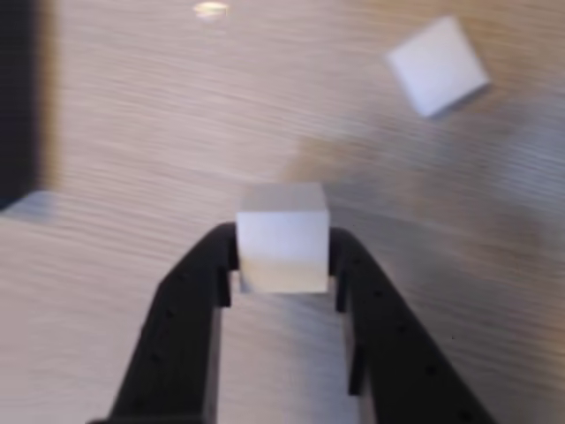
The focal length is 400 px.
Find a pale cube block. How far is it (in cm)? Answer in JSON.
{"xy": [282, 236], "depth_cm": 12.0}
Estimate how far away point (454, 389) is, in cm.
6.5
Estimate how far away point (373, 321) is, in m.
0.087
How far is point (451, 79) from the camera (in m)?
0.172
